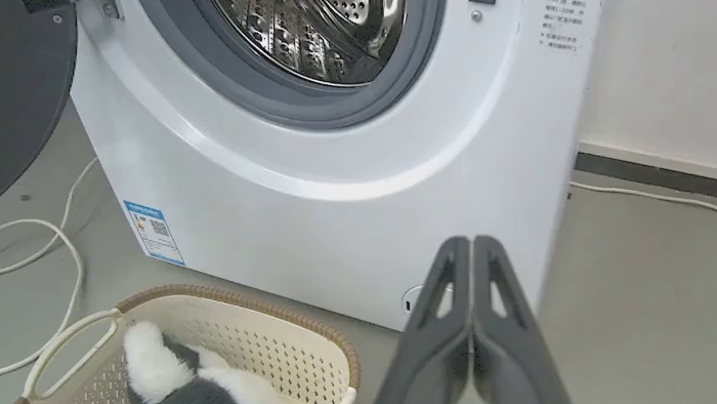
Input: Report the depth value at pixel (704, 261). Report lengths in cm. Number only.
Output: 76.1
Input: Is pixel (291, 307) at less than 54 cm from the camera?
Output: nope
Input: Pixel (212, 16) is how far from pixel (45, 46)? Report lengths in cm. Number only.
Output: 16.3
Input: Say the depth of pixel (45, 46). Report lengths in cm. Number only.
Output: 55.6
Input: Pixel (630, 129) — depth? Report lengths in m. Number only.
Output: 0.882
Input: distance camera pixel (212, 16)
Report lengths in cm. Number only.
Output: 61.1
